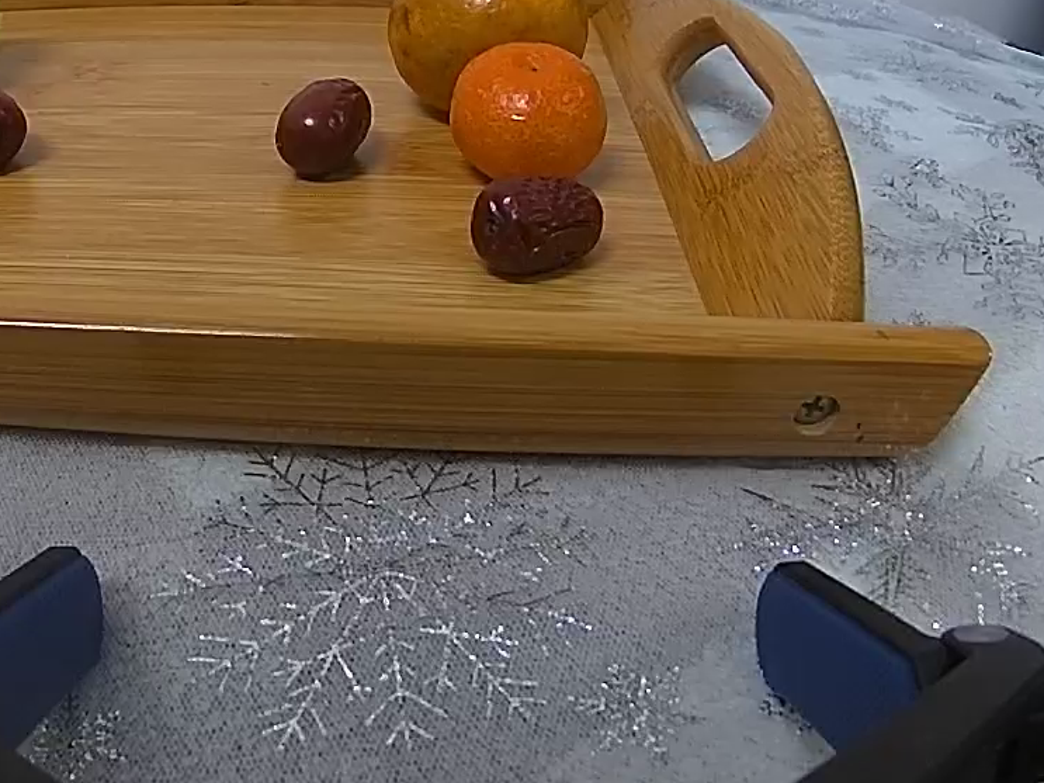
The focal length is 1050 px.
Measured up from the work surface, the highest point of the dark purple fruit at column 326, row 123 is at 2.8 cm.
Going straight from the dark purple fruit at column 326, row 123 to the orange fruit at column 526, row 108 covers 4.7 cm.
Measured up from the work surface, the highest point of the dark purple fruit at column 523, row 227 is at 2.7 cm.
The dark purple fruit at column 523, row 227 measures 2.7 cm across.
